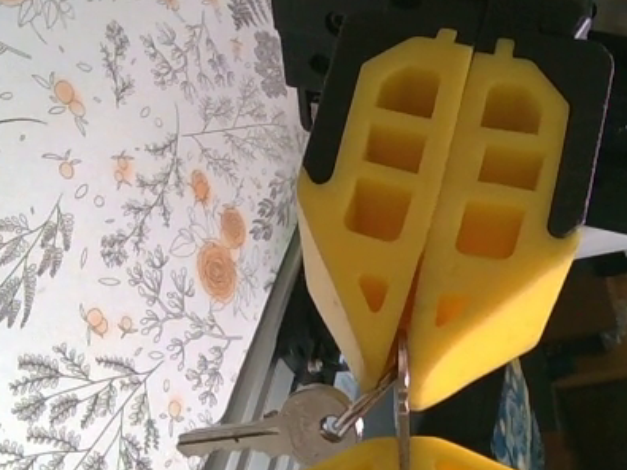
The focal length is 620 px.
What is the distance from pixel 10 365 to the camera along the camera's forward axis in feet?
0.879

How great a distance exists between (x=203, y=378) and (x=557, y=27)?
305 millimetres

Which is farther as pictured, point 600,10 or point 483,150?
point 600,10

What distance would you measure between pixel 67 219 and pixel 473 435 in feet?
1.423

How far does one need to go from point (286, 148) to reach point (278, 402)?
0.710 ft

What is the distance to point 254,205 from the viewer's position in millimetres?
469

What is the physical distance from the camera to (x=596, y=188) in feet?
0.504

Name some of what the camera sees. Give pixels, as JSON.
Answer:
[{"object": "thin key ring", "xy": [400, 418]}]

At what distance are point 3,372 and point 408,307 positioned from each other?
0.218 meters

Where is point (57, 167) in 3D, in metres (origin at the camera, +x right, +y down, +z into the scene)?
(-0.122, -0.032, 0.315)

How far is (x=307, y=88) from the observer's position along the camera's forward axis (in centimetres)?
16.7

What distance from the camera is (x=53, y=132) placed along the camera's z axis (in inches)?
12.52

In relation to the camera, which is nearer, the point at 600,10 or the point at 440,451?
the point at 440,451

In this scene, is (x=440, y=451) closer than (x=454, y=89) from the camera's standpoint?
Yes

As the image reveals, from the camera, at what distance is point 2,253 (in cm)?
27.8

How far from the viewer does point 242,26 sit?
51.8 centimetres

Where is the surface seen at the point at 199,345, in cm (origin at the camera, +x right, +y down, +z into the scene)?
(-6.6, 6.5, 37.5)

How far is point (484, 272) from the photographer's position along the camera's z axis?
0.329 feet
